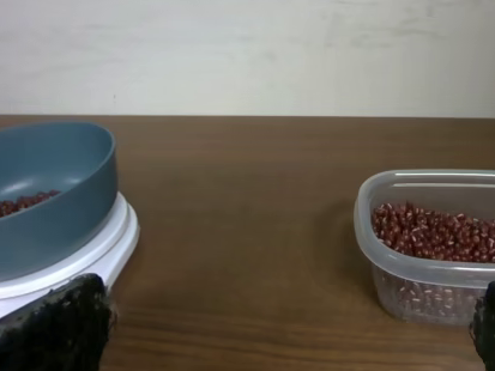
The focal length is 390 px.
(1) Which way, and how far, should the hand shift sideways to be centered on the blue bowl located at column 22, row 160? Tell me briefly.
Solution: Roughly 26.7 cm to the left for the blue bowl.
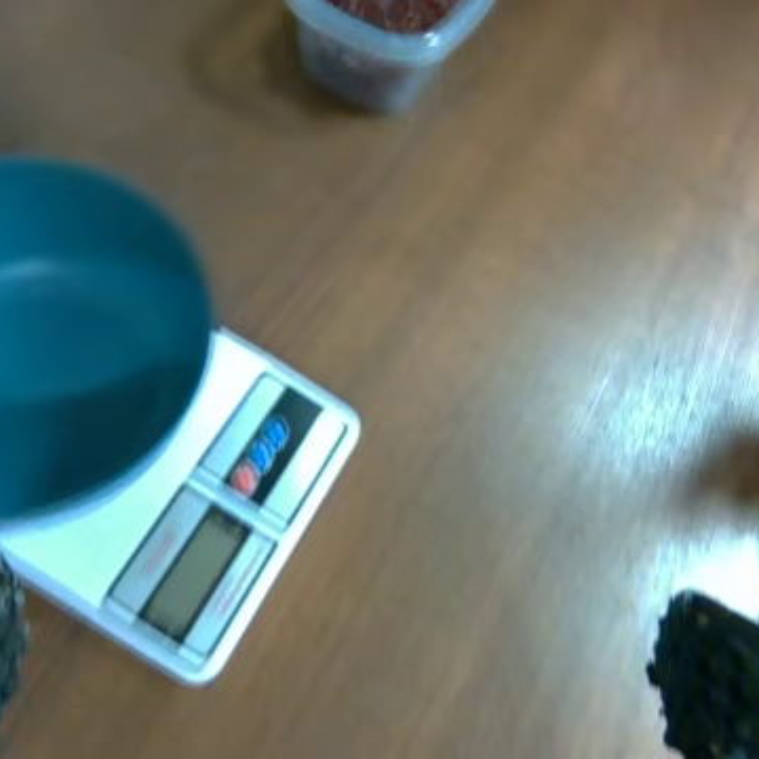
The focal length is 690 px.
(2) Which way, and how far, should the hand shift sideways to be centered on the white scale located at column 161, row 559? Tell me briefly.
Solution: Roughly 8.9 cm to the left for the white scale.
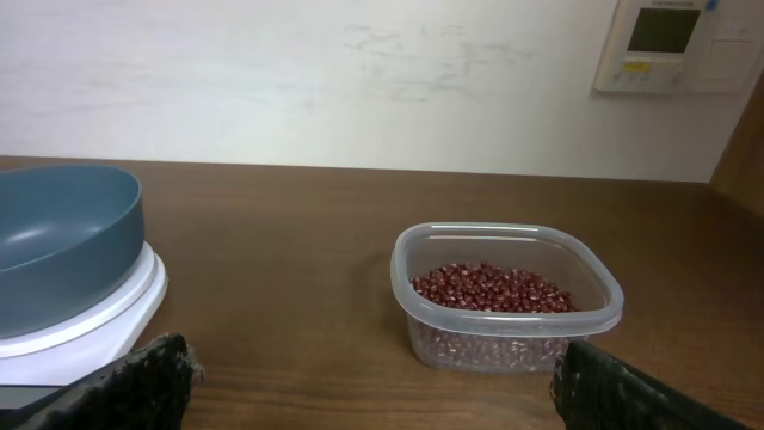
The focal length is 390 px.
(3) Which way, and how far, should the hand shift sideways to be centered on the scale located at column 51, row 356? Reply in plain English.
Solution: Roughly 22.5 cm to the left for the scale located at column 51, row 356.
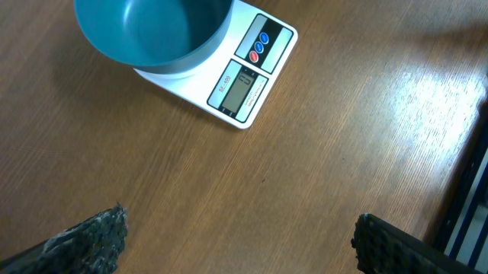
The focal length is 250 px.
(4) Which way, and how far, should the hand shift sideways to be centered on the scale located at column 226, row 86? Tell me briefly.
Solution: Roughly 2.3 cm to the left for the scale.
